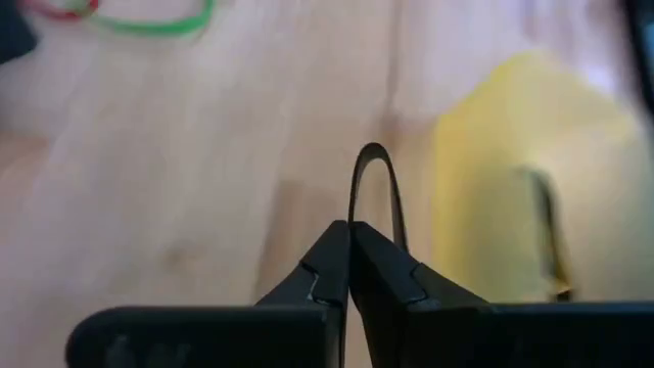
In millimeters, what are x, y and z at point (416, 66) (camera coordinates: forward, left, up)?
(224, -61, 78)

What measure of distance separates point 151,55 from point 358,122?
0.107m

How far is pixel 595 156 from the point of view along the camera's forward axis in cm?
22.3

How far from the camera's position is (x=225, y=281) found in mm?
137

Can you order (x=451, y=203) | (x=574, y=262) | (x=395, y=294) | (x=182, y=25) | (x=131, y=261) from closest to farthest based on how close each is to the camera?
1. (x=395, y=294)
2. (x=131, y=261)
3. (x=182, y=25)
4. (x=451, y=203)
5. (x=574, y=262)

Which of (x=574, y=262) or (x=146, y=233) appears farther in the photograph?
(x=574, y=262)

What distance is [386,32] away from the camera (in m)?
0.220

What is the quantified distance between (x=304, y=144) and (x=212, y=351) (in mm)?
140

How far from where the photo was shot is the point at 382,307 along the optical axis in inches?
2.98

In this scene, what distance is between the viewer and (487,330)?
0.128 ft

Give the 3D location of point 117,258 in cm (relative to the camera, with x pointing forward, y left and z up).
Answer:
(12.2, 7.7, -2.8)

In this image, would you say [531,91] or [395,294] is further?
[531,91]

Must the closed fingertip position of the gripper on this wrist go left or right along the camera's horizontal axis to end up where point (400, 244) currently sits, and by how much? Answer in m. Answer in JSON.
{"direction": "right", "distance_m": 0.030}

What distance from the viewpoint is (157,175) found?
0.136 meters

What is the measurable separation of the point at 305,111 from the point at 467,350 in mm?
148

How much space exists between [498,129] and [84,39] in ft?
0.616

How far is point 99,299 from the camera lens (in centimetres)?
11.7

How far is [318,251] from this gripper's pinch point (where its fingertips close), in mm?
31

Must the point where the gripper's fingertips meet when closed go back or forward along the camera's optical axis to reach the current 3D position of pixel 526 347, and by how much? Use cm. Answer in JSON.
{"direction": "back", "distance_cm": 7.3}

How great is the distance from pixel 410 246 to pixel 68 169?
160 mm

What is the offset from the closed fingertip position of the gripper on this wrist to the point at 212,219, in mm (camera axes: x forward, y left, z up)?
(32, 59, 3)

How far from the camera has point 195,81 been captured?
0.153m

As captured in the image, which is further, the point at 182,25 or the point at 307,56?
the point at 307,56

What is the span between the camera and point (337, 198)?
6.73 inches

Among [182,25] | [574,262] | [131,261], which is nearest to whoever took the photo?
[131,261]

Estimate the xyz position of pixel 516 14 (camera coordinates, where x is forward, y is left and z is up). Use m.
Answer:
(0.307, -0.178, 0.156)

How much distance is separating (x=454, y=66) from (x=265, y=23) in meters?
0.143
